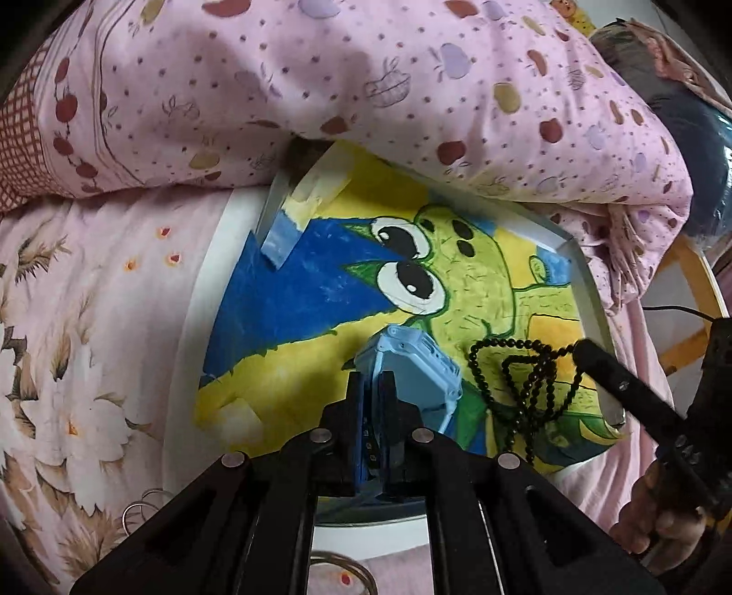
For this image, determine the depth of the point at x=386, y=469.
(A) 3 inches
(B) 11 inches
(C) 5 inches
(D) 1 inch
(A) 3 inches
For this image, determine the depth of the point at x=209, y=190.
(A) 3 inches
(B) 4 inches
(C) 11 inches
(D) 7 inches
(D) 7 inches
For this image, determine the depth of the point at x=478, y=359.
(A) 3 inches
(B) 5 inches
(C) 8 inches
(D) 2 inches
(C) 8 inches
For this image, determine the depth of the point at x=256, y=293.
(A) 4 inches
(B) 5 inches
(C) 2 inches
(D) 8 inches
(B) 5 inches
For this image, determine the depth of the point at x=347, y=99.
(A) 4 inches
(B) 6 inches
(C) 3 inches
(D) 2 inches
(A) 4 inches
For this image, determine the depth of the point at x=287, y=398.
(A) 5 inches
(B) 10 inches
(A) 5 inches
